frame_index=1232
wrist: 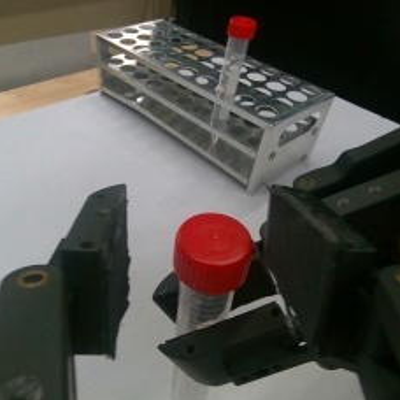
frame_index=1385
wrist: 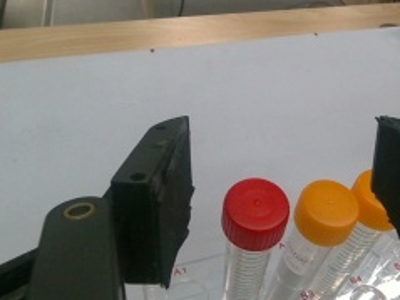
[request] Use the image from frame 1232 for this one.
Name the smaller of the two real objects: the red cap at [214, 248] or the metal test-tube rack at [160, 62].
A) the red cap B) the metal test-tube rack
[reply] A
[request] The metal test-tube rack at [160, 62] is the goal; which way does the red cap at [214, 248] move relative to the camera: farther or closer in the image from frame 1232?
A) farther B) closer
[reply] A
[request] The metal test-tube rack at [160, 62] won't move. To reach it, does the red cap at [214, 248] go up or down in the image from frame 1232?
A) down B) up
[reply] B
